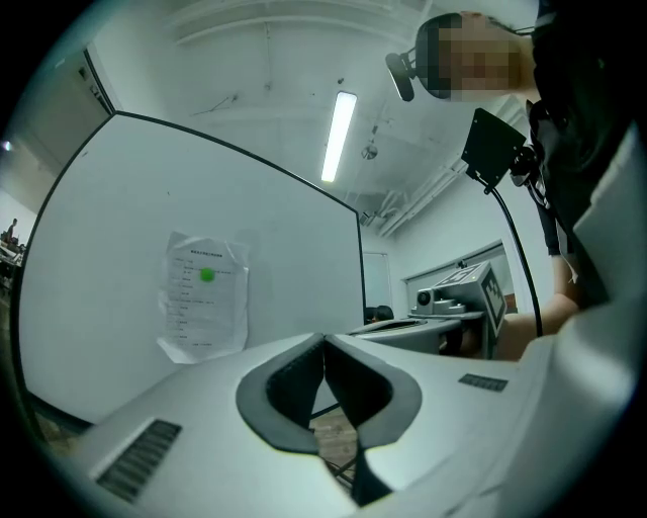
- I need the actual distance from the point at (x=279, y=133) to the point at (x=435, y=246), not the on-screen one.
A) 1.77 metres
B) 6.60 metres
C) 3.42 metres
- C
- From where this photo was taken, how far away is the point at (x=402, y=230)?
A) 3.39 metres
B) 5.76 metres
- A
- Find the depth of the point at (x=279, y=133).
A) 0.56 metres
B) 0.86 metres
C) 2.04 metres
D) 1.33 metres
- C
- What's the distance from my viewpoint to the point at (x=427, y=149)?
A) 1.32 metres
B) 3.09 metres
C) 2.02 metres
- C
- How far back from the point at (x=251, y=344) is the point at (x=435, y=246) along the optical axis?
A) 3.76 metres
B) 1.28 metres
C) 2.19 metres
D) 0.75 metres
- C
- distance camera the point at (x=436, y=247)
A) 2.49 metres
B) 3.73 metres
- A
